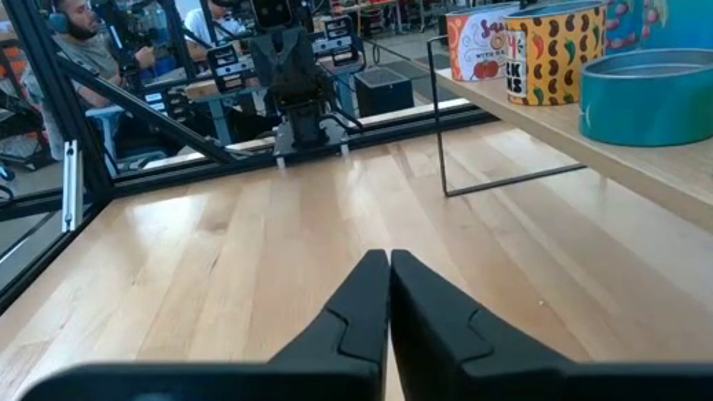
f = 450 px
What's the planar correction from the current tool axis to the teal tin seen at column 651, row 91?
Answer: Shift 127 mm right and 31 mm up.
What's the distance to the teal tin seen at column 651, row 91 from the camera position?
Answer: Close to 198 mm.
